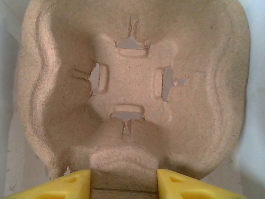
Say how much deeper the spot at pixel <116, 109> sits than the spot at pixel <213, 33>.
2.9 cm
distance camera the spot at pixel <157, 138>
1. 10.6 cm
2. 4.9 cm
1
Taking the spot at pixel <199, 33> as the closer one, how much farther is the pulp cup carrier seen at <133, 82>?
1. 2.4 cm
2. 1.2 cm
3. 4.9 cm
1
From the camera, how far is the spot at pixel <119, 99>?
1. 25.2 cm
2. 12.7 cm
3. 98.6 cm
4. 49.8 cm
2
